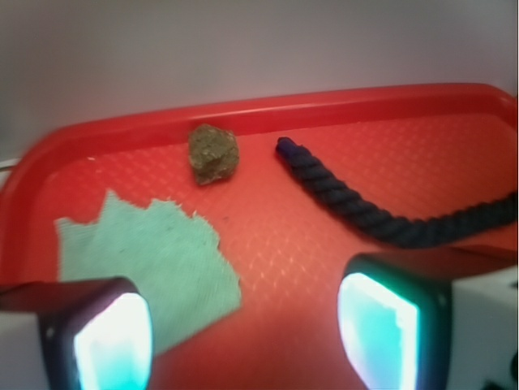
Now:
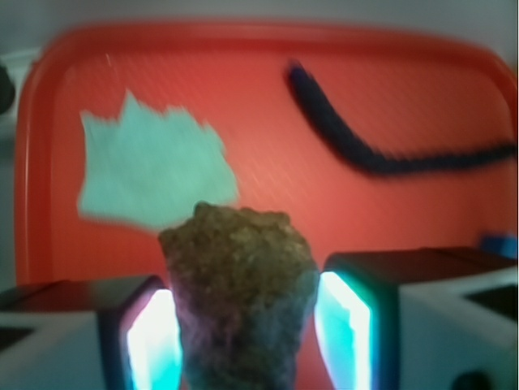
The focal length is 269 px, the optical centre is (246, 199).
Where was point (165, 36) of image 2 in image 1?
[148, 132]
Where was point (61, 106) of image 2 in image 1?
[39, 214]
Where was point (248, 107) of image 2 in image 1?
[243, 192]
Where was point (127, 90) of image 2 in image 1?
[110, 190]
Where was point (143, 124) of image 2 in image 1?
[126, 224]
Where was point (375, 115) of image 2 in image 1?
[387, 180]
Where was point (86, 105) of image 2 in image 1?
[65, 210]
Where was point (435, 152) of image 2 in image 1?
[468, 209]
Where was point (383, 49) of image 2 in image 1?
[378, 113]
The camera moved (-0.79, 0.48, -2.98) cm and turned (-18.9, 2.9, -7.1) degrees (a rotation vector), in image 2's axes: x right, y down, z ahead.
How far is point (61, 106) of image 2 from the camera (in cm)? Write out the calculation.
Same point in image 1: (39, 214)
Lens distortion: too large to triangulate
Depth by eye ≈ 17.7 cm
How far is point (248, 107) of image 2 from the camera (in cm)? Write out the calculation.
Same point in image 1: (243, 192)
Lens distortion: small
With the camera's turn undone = (243, 192) rotated by (18.9, -2.9, 7.1) degrees = (235, 98)
Disparity in x = 235 - 248 = -13 px
Pixels from centre = 235 - 246 = -11 px
Depth = (focal length * move right - pixels from centre * move ahead) / disparity = (269 * (-0.79) - (-11) * (-2.98)) / (-13) = (-212.51 - 32.78) / (-13) = -245.29 / (-13) = 18.9 cm
